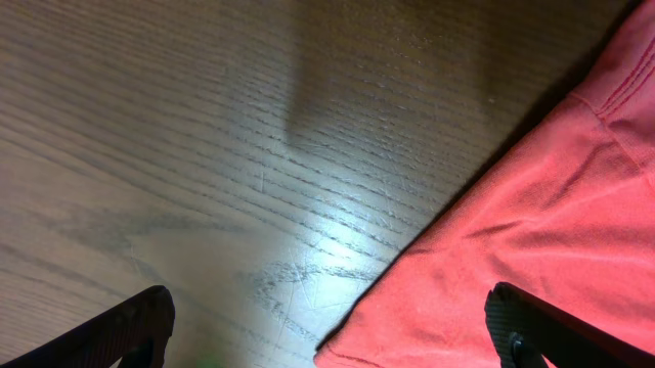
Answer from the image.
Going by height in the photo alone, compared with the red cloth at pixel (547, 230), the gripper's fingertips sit lower.
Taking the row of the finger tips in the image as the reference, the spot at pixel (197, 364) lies below it.
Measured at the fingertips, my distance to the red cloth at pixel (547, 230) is 0.119 m.
